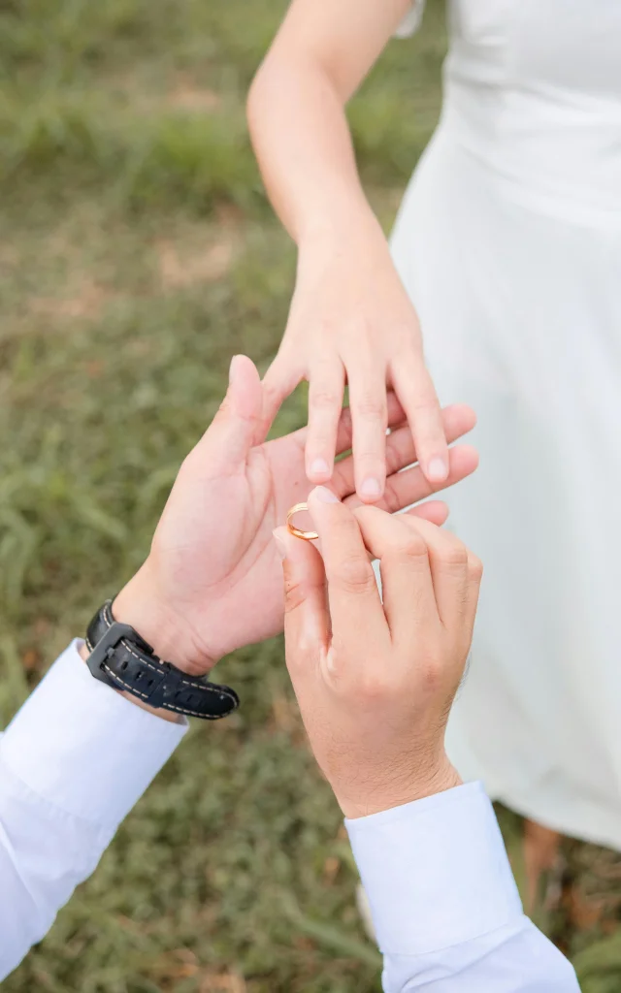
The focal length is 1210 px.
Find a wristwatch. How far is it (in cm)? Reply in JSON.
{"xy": [150, 671], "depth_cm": 56.1}
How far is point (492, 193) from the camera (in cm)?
59.2
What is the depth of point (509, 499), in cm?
62.2
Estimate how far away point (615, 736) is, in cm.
60.0
